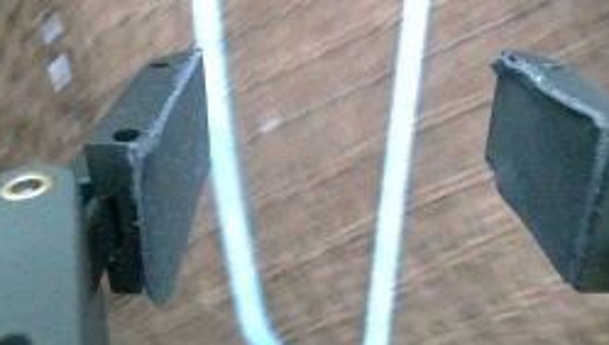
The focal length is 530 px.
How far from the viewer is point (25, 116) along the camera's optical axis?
0.576 ft

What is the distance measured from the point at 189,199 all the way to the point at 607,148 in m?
0.072

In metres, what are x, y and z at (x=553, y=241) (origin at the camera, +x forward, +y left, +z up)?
(0.093, -0.044, -0.012)

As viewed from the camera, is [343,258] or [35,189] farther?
[343,258]

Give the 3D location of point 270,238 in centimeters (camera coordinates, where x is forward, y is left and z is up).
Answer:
(20.7, 1.3, -2.5)

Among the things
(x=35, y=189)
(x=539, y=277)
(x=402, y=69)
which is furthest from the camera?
(x=402, y=69)

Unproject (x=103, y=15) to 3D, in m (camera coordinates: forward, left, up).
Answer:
(0.237, 0.090, 0.071)

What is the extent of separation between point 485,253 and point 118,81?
166 mm

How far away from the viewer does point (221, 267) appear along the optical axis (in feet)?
0.675

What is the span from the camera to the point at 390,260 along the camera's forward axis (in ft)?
0.659

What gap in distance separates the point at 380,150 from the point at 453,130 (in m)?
0.031

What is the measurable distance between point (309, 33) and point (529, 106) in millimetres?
142

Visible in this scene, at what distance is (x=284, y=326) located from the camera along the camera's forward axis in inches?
7.83

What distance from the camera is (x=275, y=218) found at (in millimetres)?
209

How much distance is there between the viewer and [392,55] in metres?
0.221

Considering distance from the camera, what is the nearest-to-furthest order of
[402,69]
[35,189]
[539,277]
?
[35,189], [539,277], [402,69]

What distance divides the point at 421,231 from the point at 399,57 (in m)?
0.073

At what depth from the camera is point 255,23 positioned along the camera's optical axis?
0.230 metres

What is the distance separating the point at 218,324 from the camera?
0.660ft

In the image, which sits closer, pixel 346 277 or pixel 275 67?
pixel 346 277

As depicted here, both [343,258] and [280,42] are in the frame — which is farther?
[280,42]

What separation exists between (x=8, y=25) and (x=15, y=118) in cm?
4.3

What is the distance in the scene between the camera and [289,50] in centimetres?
22.5
